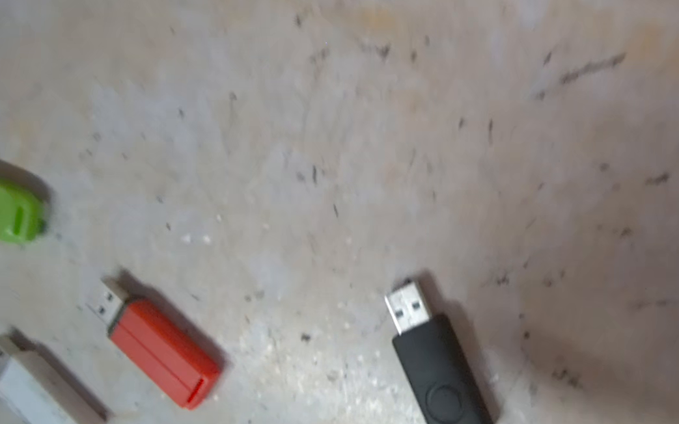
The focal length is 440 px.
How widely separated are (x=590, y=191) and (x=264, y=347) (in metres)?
0.118

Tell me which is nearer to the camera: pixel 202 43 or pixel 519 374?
pixel 519 374

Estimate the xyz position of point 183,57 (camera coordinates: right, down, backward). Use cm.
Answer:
(-5.0, -4.9, -16.9)

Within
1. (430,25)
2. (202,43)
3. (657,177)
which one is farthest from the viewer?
(202,43)

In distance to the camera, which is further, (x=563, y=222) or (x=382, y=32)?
(x=382, y=32)

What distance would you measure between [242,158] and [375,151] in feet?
0.156

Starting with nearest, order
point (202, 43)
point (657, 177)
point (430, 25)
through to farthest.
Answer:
point (657, 177), point (430, 25), point (202, 43)

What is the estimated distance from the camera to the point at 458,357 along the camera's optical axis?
0.416 feet

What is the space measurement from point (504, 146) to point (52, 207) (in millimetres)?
171

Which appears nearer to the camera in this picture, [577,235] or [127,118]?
[577,235]

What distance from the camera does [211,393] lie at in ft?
0.557

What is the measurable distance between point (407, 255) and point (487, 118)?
47 millimetres

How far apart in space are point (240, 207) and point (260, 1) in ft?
0.210

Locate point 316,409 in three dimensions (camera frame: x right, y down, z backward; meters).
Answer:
(-0.007, 0.063, -0.153)

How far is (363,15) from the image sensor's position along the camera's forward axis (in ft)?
0.466

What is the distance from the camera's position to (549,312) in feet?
0.395

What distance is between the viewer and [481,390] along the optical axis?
129mm

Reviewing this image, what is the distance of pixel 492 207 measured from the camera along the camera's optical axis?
127 millimetres

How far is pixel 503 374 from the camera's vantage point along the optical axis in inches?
4.98

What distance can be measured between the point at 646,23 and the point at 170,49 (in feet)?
0.506

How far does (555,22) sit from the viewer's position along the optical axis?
118 mm

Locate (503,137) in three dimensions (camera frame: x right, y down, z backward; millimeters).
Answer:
(50, -21, -125)

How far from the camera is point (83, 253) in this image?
0.627 ft
